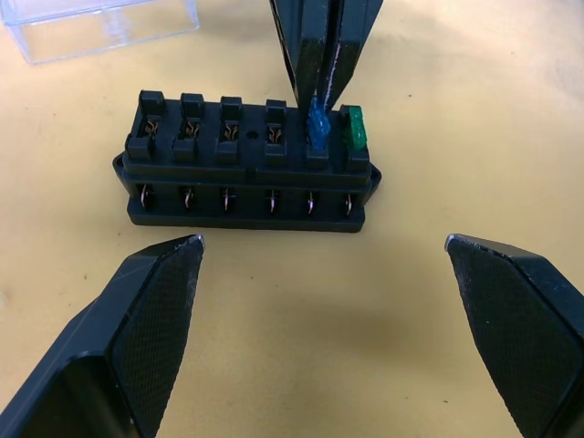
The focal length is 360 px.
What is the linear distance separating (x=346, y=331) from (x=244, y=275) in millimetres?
41

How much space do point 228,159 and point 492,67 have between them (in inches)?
6.76

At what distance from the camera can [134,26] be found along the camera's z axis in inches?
7.88

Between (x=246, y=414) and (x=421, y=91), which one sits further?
(x=421, y=91)

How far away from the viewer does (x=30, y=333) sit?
115mm

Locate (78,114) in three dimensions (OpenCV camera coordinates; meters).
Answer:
(-0.099, -0.048, 0.166)

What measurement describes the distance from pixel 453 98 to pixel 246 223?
0.131 m

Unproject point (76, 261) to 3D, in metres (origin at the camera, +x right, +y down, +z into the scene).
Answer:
(-0.078, 0.016, 0.130)

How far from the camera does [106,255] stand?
0.132m

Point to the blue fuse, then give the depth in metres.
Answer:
[318,126], 0.125 metres

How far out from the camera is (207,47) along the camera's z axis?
0.638 ft

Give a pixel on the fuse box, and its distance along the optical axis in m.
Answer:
[247,173], 0.127 m

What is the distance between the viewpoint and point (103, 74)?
0.181 metres

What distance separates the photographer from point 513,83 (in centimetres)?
19.9

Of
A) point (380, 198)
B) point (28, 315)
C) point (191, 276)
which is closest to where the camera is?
point (191, 276)

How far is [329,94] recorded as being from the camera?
0.405 ft

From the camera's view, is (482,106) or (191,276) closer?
(191,276)

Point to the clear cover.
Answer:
(101, 23)

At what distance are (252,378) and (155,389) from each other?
0.049m

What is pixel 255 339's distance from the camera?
0.391ft
